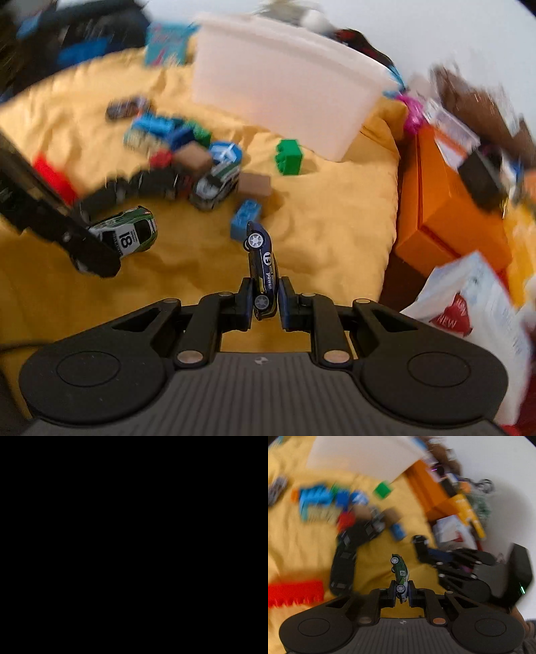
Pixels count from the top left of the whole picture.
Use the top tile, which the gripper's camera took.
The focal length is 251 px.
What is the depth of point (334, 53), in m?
0.198
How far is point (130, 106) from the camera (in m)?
0.248
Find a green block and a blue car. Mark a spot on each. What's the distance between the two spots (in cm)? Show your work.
Green block: at (289, 157), depth ≈ 24.5 cm
Blue car: at (262, 265), depth ≈ 11.9 cm
Gap across the image ≈ 9.3 cm
Depth gap = 24.5 - 11.9 = 12.6 cm
Total distance = sqrt(gap across the image^2 + depth gap^2) = sqrt(9.3^2 + 12.6^2) = 15.7 cm
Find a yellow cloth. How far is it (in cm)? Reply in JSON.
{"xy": [335, 218], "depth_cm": 23.7}
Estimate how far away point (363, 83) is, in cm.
21.4
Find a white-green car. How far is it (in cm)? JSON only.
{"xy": [217, 181], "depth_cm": 20.5}
